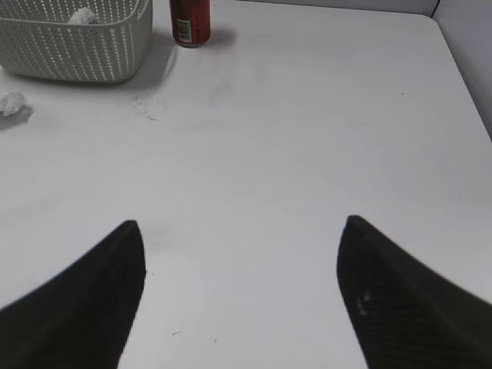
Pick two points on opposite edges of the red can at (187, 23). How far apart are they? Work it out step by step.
Real size: about 5.3 cm
Edge pixels: (171, 23), (210, 23)
Size in the image = 210 - 171 = 39 px
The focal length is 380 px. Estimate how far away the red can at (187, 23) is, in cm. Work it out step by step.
Depth = focal length * real size / size in the image = 380 * 5.3 / 39 = 51.6 cm
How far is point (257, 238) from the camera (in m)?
0.35
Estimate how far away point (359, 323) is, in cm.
10.7
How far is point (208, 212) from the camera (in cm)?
36.9
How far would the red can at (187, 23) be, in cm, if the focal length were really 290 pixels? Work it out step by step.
Depth = focal length * real size / size in the image = 290 * 5.3 / 39 = 39.4 cm
